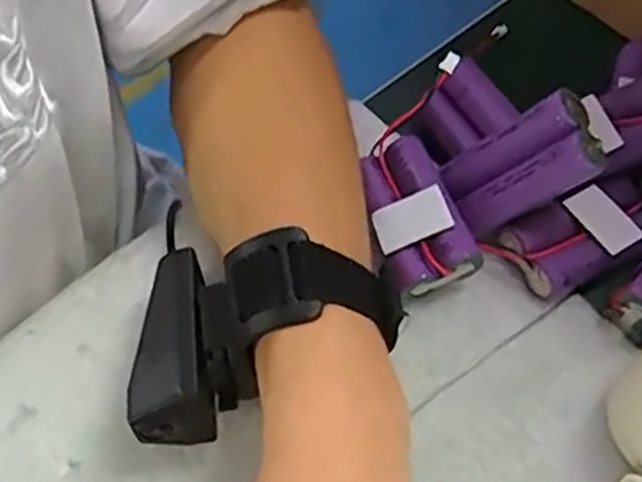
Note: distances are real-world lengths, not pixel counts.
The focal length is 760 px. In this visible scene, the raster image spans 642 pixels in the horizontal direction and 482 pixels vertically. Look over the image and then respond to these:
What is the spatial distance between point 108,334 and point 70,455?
1.95 inches

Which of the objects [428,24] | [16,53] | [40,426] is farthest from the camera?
[428,24]

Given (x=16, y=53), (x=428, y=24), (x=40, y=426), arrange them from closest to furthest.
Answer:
(x=16, y=53), (x=40, y=426), (x=428, y=24)

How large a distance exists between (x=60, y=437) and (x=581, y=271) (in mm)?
215

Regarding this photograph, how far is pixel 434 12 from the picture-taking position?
1658 millimetres

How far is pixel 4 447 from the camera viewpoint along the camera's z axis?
280 mm

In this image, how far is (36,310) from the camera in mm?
318

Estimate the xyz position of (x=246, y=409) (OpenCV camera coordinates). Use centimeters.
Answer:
(-2.9, 6.5, 29.4)

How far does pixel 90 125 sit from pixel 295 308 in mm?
120

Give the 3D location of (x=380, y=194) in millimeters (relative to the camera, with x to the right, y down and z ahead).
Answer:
(25, -20, 322)

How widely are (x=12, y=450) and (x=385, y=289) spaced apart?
0.152 meters

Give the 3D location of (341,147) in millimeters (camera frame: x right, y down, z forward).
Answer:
(8, -37, 302)

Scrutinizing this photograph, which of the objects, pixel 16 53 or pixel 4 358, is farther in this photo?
pixel 4 358

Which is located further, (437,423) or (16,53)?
(437,423)

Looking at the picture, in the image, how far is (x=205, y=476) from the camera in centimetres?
28.4

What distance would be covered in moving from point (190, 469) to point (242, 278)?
0.272ft

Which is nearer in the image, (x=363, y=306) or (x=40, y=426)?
(x=363, y=306)

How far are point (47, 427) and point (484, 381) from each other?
171 mm

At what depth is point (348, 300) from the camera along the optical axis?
0.247 metres

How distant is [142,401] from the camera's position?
26.0cm

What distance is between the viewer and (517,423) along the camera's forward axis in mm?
297

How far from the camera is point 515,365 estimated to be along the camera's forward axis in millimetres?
307

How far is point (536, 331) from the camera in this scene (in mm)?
314
